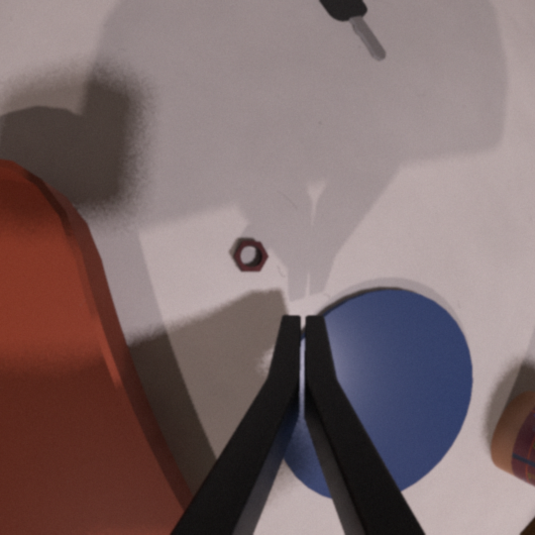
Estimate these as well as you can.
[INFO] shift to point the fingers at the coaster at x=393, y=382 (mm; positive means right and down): (34, 32)
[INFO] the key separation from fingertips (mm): 136
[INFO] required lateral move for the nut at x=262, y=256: left
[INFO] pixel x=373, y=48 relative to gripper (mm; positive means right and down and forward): (29, -87, 81)
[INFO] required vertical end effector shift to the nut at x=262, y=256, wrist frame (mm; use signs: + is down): -15
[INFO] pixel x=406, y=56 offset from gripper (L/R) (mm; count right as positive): 47
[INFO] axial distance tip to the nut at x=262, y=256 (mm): 21
